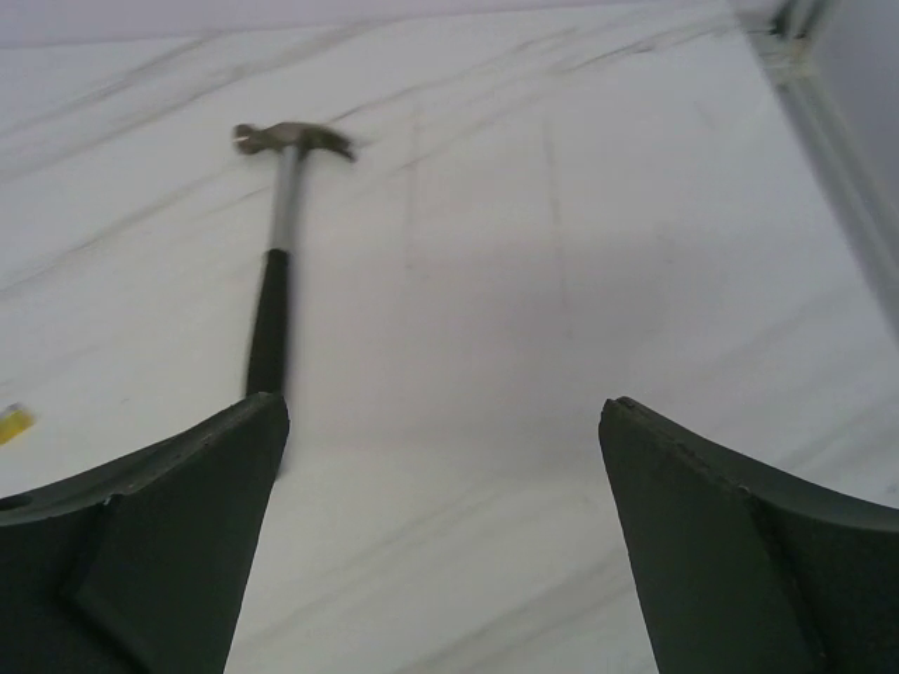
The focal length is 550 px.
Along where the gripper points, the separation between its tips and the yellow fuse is 7.1 cm.
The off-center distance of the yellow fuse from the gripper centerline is 22.6 cm left.
